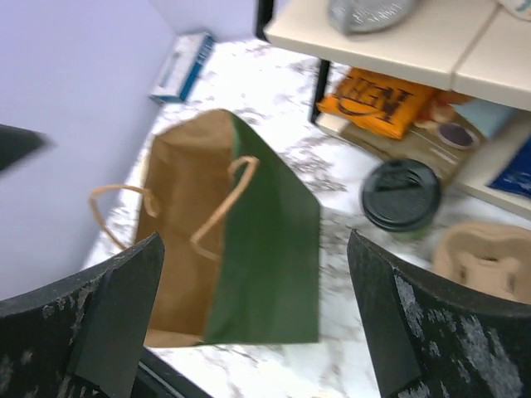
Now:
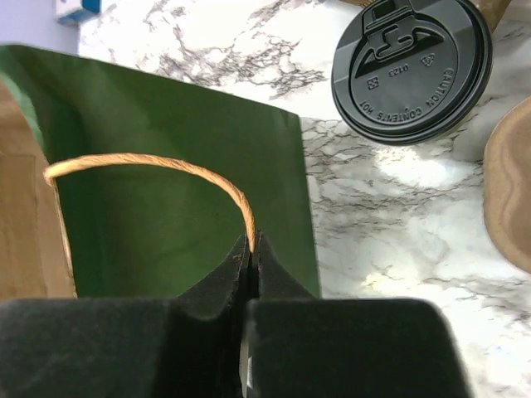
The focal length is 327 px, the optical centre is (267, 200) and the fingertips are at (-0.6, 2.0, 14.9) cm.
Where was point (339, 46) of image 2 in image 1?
[371, 175]
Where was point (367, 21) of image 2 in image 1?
[386, 167]
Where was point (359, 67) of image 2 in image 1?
[378, 188]
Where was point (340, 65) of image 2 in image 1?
[369, 184]
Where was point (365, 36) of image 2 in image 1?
[384, 174]
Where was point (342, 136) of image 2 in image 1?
[349, 227]
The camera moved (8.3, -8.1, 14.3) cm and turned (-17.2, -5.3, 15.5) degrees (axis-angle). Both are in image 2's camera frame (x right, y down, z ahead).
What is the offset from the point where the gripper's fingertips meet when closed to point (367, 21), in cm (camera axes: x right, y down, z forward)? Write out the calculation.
In image 1: (386, 167)
Lens distortion: small
Corrected for the turn = (386, 167) rotated by (17.2, 5.3, -15.5) degrees = (406, 18)
Shift in x = 406 − 367 = 39 px
Pixels from centre = 406 − 267 = 139 px
Depth = (focal length × move right − pixels from centre × move ahead) / shift = (327 × 8.3 − 139 × 14.3) / 39 = (2714.1 − 1987.7) / 39 = 726.4 / 39 = 18.6 cm
Right of the camera ≈ 5.7 cm
Down from the camera ≈ -10.4 cm
Offset = (right, down, depth) − fingertips = (5.7, -10.4, 18.6) − (-0.6, 2.0, 14.9) = (6.3, -12.4, 3.7) cm
Between the fingers? no
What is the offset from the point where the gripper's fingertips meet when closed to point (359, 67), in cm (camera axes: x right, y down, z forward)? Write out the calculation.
In image 1: (378, 188)
Lens distortion: small
Corrected for the turn = (378, 188) rotated by (17.2, 5.3, -15.5) degrees = (400, 46)
Shift in x = 400 − 359 = 41 px
Pixels from centre = 400 − 267 = 133 px
Depth = (focal length × move right − pixels from centre × move ahead) / shift = (327 × 8.3 − 133 × 14.3) / 41 = (2714.1 − 1901.9) / 41 = 812.2 / 41 = 19.8 cm
Right of the camera = (x − centre x) × depth / focal length = (359 − 267) × 19.8 / 327 = 5.6 cm
Down from the camera = (y − centre y) × depth / focal length = (67 − 200) × 19.8 / 327 = -8.1 cm
Offset = (right, down, depth) − fingertips = (5.6, -8.1, 19.8) − (-0.6, 2.0, 14.9) = (6.2, -10.1, 4.9) cm
Between the fingers? no
